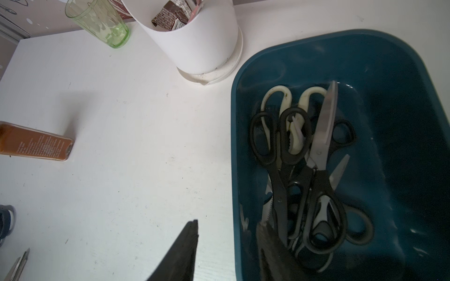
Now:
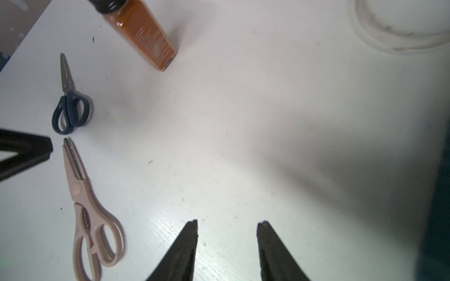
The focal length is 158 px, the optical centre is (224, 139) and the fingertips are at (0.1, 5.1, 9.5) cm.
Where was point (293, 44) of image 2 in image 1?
[151, 101]
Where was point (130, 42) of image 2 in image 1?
[17, 155]
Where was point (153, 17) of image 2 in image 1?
[33, 129]
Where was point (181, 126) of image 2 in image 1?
[85, 199]
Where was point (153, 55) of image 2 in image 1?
[46, 154]
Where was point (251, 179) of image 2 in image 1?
[141, 219]
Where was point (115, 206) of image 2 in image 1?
out of view
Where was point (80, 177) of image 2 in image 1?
out of view
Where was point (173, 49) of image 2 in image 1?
[68, 139]
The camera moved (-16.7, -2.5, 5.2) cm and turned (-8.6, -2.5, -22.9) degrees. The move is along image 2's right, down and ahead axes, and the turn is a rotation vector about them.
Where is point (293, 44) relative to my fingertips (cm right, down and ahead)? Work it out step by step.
Same point in image 1: (151, 101)
Lens distortion: small
Corrected for the turn = (151, 101) rotated by (8.6, 2.5, 22.9) degrees = (181, 50)
Parallax in x = 181 − 293 = -112 px
Pixels from centre = 181 − 224 = -43 px
Depth = (focal length × move right − pixels from centre × move ahead) ÷ parallax = (158 × (-16.7) − (-43) × 5.2) ÷ (-112) = (-2638.6 − (-223.6)) ÷ (-112) = -2415 ÷ (-112) = 21.6 cm
Right of the camera ≈ 9.3 cm
Down from the camera ≈ -12.1 cm
From the fingertips = (right, down, depth) − fingertips = (9.3, -12.1, 21.6) − (0.1, 5.1, 9.5) = (9.2, -17.2, 12.1) cm
Between the fingers? no
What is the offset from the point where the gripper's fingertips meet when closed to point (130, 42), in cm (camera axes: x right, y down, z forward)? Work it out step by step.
Same point in image 1: (17, 155)
Lens distortion: small
Corrected for the turn = (17, 155) rotated by (8.6, 2.5, 22.9) degrees = (42, 53)
Parallax in x = 42 − 130 = -88 px
Pixels from centre = 42 − 224 = -182 px
Depth = (focal length × move right − pixels from centre × move ahead) ÷ parallax = (158 × (-16.7) − (-182) × 5.2) ÷ (-88) = (-2638.6 − (-946.4)) ÷ (-88) = -1692.2 ÷ (-88) = 19.2 cm
Right of the camera ≈ -11.5 cm
Down from the camera ≈ -11.1 cm
From the fingertips = (right, down, depth) − fingertips = (-11.5, -11.1, 19.2) − (0.1, 5.1, 9.5) = (-11.6, -16.2, 9.7) cm
Between the fingers? no
